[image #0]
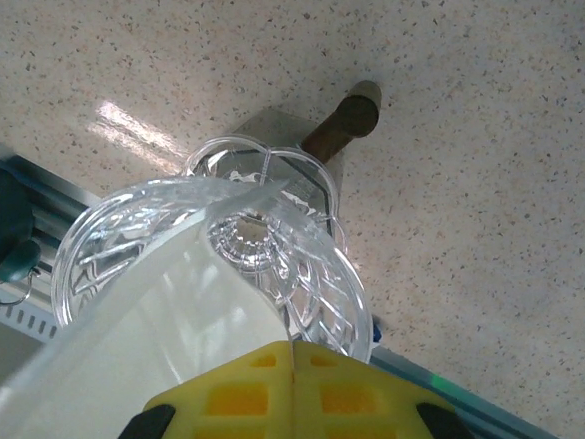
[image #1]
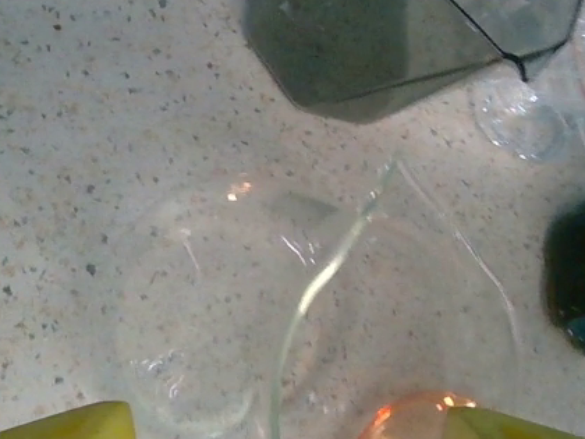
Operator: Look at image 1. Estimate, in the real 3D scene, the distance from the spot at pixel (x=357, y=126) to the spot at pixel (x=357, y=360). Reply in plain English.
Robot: Straight line: 10.8 cm.
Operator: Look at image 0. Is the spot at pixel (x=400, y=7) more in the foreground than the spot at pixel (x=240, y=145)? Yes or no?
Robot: No
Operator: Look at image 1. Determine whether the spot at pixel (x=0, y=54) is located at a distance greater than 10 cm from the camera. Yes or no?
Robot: Yes
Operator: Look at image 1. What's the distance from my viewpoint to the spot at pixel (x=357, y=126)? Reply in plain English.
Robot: About 25.3 cm.
